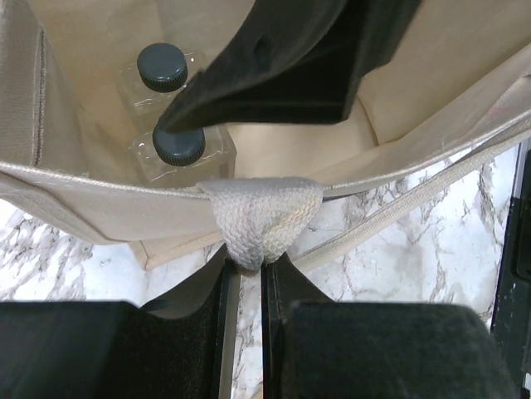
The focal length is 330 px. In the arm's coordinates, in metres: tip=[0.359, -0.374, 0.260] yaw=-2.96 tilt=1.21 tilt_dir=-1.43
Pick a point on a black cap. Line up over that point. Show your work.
Black cap: pixel (161, 62)
Going straight down, the gripper lands at: (252, 244)
Error right in the image ≈ -0.066 m
Error up in the image ≈ 0.146 m
Image right, in the arm's axes = (cos(yaw), sin(yaw)) = (cos(-2.96), sin(-2.96)) = (-0.984, -0.181)
Image up, in the arm's axes = (-sin(yaw), cos(yaw)) = (0.181, -0.984)
Move = error right × image right + error up × image up = -0.066 × (-0.984, -0.181) + 0.146 × (0.181, -0.984) = (0.091, -0.132) m
New position = tip + move = (0.359, -0.374) + (0.091, -0.132) = (0.450, -0.506) m
Distance to move = √(0.091² + (-0.132)²) = 0.160 m
Lined up already (within 0.02 m)? 0.160 ≥ 0.02, so no
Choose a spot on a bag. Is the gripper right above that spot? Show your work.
Bag: pixel (75, 41)
Going straight down, the gripper lands at: (252, 244)
Error right in the image ≈ -0.124 m
Error up in the image ≈ 0.153 m
Image right, in the arm's axes = (cos(yaw), sin(yaw)) = (cos(-2.96), sin(-2.96)) = (-0.984, -0.181)
Image up, in the arm's axes = (-sin(yaw), cos(yaw)) = (0.181, -0.984)
Move = error right × image right + error up × image up = -0.124 × (-0.984, -0.181) + 0.153 × (0.181, -0.984) = (0.150, -0.128) m
New position = tip + move = (0.359, -0.374) + (0.150, -0.128) = (0.509, -0.502) m
Distance to move = √(0.150² + (-0.128)²) = 0.197 m
Lined up (within 0.02 m)? 0.197 ≥ 0.02, so no
